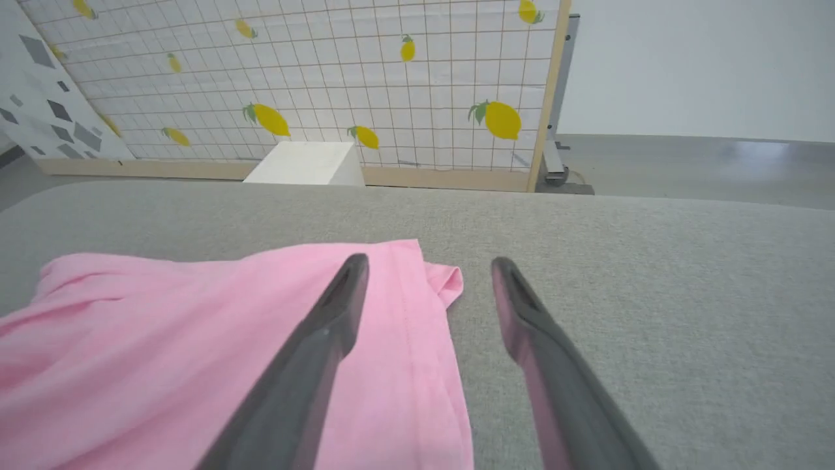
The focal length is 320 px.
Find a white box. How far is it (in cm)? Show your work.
Pixel: (306, 164)
Edges: (260, 161), (360, 164)
Size in the image = √((360 − 260)² + (164 − 161)²) = 100 px
Real size ≈ 25.3 cm
Distance = focal length × real size ÷ size in the image = 320 × 25.3 ÷ 100 = 81.0 cm
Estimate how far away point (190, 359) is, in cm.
15.6
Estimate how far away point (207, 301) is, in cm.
16.4
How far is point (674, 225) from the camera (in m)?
0.26
